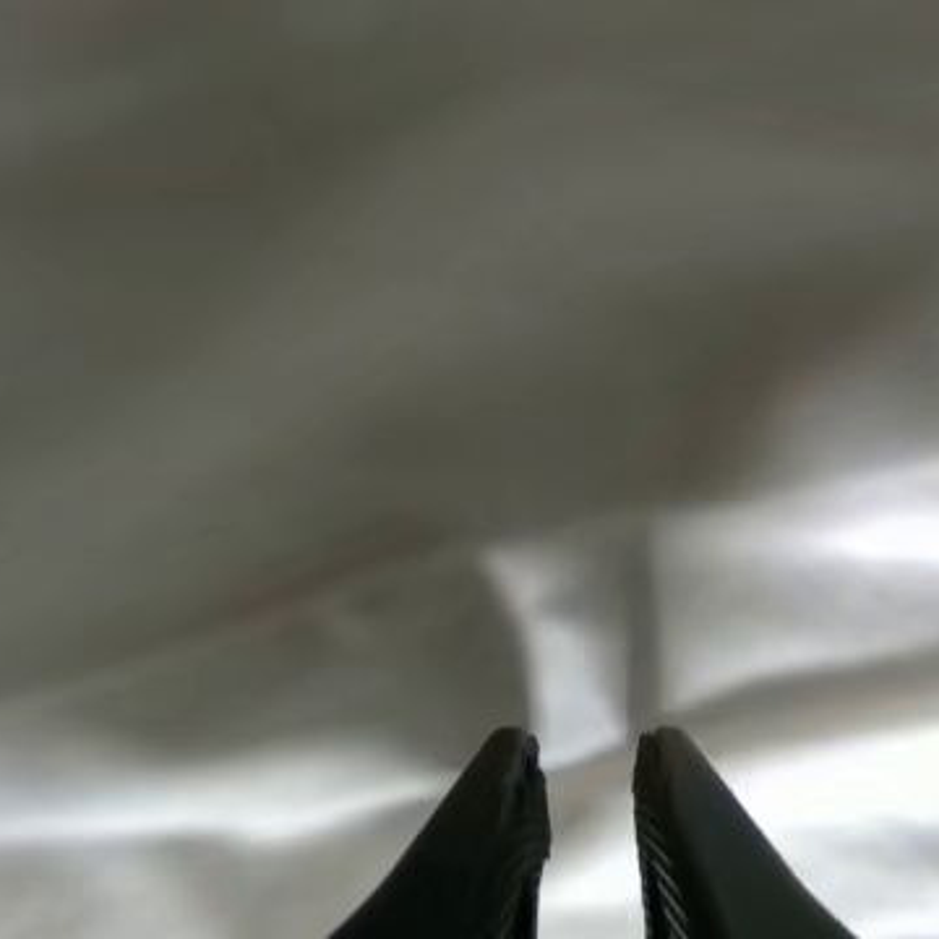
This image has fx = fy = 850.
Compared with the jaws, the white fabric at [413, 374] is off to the left.
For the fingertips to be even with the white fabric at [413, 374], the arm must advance 0.008 m.
